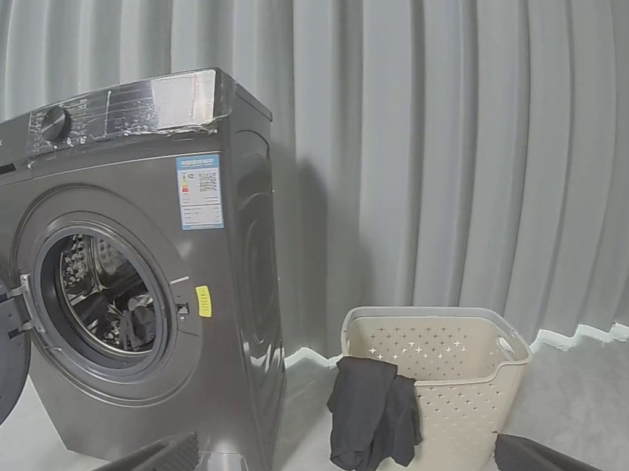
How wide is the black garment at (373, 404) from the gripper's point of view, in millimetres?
160
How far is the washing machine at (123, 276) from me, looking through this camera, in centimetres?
81.0
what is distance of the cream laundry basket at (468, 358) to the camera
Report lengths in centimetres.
81.0
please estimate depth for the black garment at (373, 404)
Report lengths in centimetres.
54.0
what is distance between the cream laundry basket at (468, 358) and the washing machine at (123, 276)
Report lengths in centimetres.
98.9
